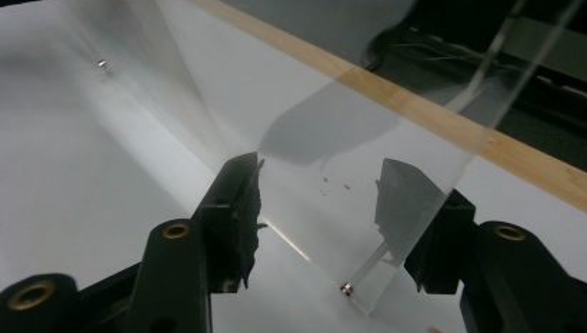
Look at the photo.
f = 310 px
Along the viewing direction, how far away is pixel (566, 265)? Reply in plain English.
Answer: 206 mm.
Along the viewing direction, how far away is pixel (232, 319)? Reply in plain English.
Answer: 166 mm.
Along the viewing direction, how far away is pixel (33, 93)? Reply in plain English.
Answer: 285 mm.
